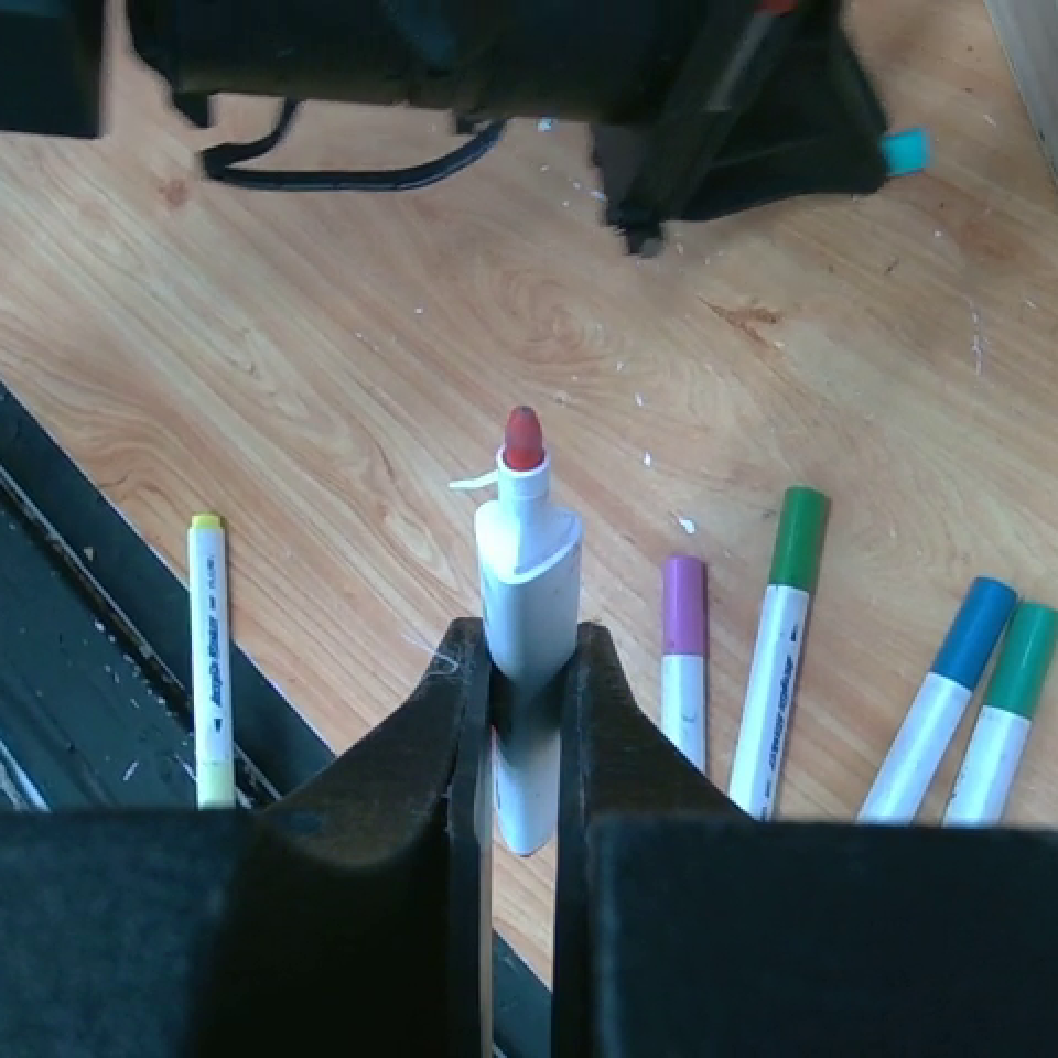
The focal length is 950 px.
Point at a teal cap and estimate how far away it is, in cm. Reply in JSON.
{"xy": [1037, 622], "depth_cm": 25.3}
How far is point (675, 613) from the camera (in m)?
0.29
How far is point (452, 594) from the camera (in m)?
0.33
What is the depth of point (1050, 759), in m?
0.26
